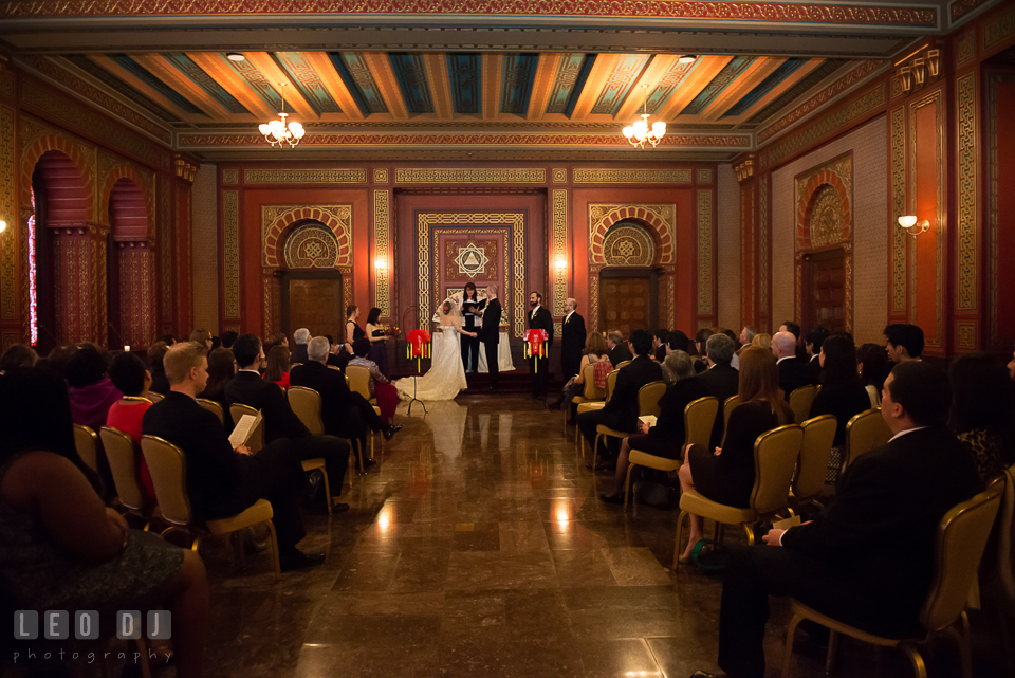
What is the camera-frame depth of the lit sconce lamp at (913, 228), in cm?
679.5
